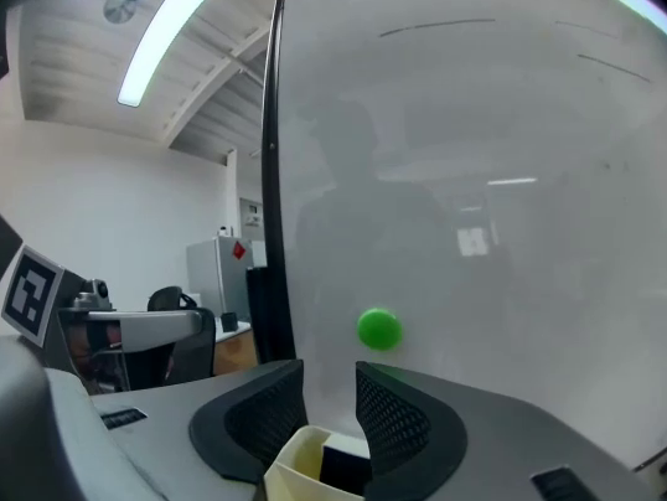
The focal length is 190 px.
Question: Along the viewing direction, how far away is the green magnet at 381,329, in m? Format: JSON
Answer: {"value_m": 0.123}

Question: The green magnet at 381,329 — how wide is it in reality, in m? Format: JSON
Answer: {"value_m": 0.031}

